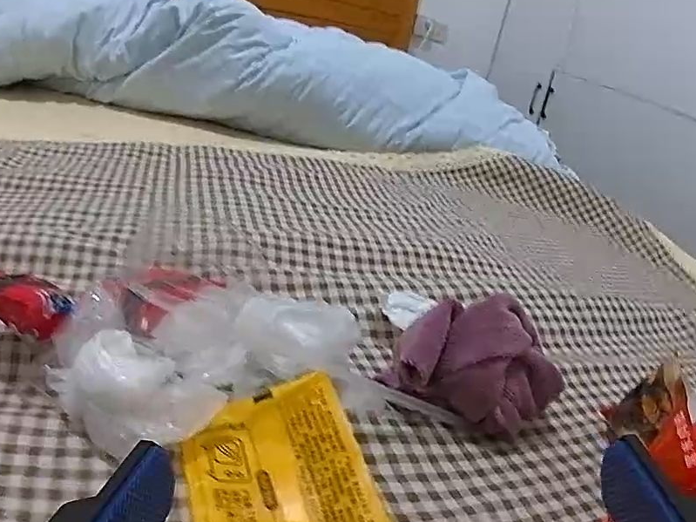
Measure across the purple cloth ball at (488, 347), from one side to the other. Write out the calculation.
Physical size ~ 8.0 cm
Edges: (453, 416), (514, 298)
Apparent size = sqrt((514 - 453)**2 + (416 - 298)**2) = 133 px
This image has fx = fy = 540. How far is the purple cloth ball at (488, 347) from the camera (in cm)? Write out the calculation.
Distance from the camera = focal length * physical size / apparent size = 540 * 8.0 / 133 = 32.5 cm
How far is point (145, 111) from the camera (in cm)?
83.6
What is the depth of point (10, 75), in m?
0.779
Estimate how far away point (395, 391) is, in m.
0.313
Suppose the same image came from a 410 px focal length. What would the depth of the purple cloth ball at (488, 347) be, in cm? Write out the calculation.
Distance from the camera = focal length * physical size / apparent size = 410 * 8.0 / 133 = 24.7 cm
